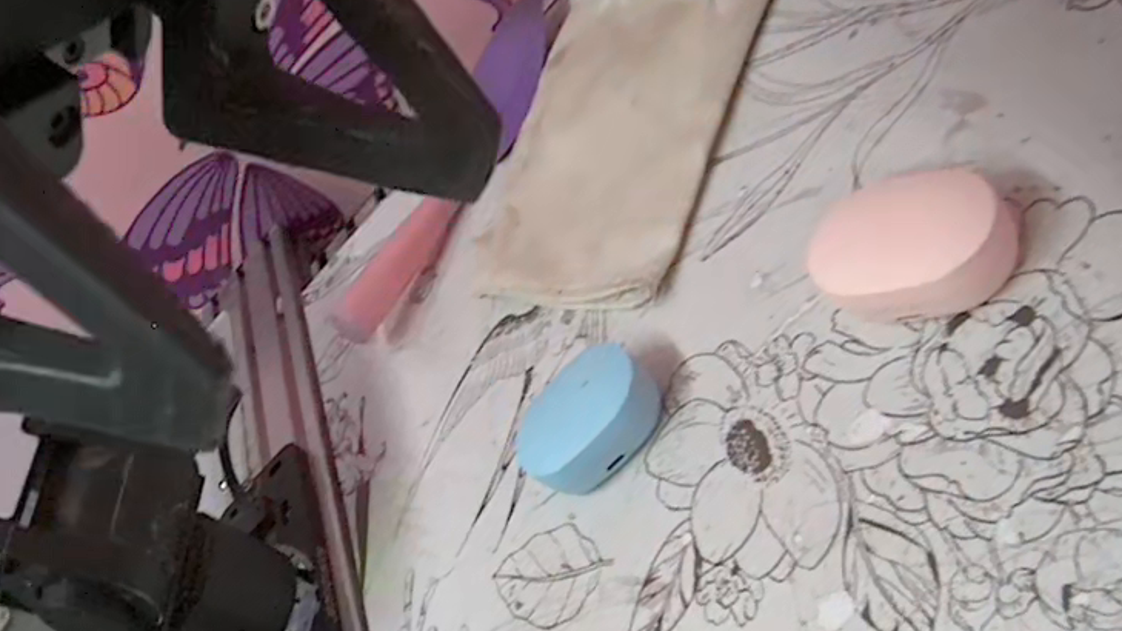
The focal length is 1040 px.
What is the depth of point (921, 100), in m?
0.373
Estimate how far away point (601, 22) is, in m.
0.528
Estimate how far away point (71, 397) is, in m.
0.136
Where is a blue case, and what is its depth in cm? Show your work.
Pixel: (588, 417)
Edge pixels: (528, 476), (649, 366)
Span in pixels = √((649 - 528)² + (476 - 366)²) = 164 px
True span ≈ 6.0 cm
Distance from the camera = focal length · true span / span in pixels = 1040 · 6.0 / 164 = 38.0 cm
